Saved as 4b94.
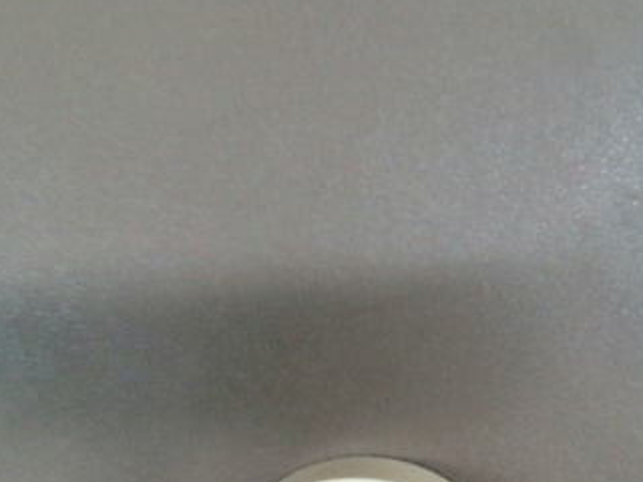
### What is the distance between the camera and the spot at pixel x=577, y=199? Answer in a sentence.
The depth is 14.5 centimetres.

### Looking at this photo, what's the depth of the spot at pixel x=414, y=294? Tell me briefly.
About 14.9 centimetres from the camera.

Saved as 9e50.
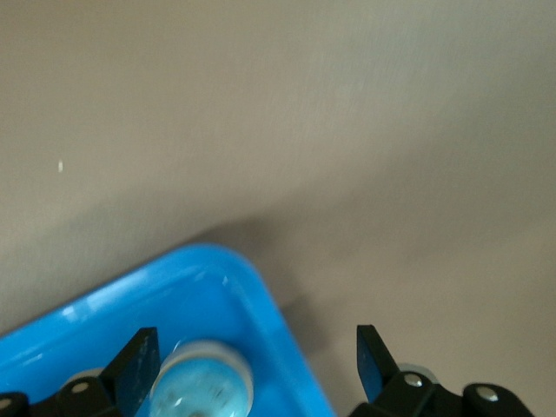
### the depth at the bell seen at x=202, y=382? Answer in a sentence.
That's 19.4 centimetres.

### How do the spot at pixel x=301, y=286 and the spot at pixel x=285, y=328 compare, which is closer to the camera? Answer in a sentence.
The spot at pixel x=285, y=328 is the nearer one.

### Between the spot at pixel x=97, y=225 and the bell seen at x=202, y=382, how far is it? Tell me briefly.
Looks like 11.4 centimetres.

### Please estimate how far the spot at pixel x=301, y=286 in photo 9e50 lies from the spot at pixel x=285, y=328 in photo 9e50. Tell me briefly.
About 3.6 centimetres, straight-line.

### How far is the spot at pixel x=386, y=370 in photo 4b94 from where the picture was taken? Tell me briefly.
Around 14.9 centimetres.

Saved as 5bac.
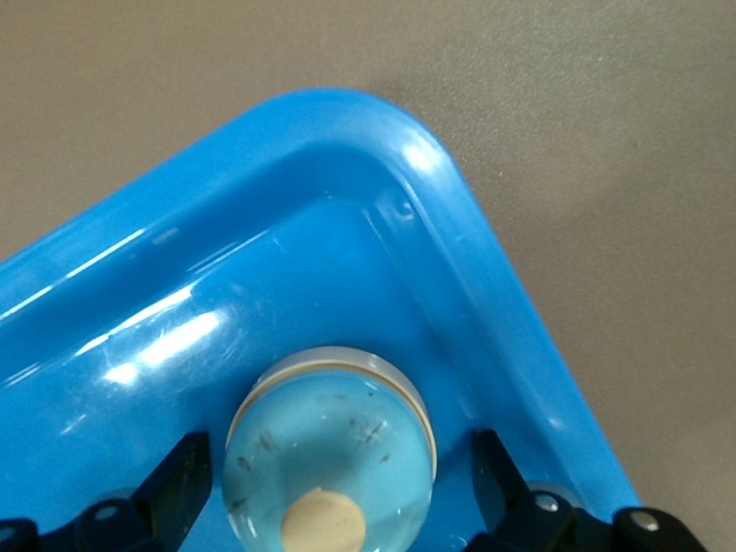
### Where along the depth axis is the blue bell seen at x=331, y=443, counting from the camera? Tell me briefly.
Looks like 11.3 centimetres.

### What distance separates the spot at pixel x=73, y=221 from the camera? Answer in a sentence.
The depth is 10.7 centimetres.

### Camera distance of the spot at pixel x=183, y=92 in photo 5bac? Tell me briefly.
13.6 centimetres, roughly.

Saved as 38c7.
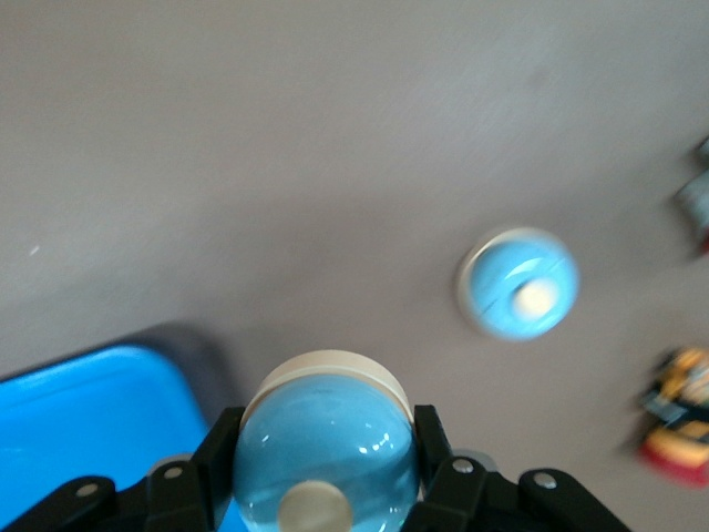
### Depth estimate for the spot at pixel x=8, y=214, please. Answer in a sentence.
Its depth is about 27.0 centimetres.

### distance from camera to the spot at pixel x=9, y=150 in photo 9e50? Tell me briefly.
Around 19.7 centimetres.

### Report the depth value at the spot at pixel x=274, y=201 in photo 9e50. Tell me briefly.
21.3 centimetres.

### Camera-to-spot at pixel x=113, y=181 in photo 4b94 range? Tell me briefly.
15.9 centimetres, roughly.

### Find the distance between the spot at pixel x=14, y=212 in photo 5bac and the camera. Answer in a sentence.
That's 14.0 centimetres.

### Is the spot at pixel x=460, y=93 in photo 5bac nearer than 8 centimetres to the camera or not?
No

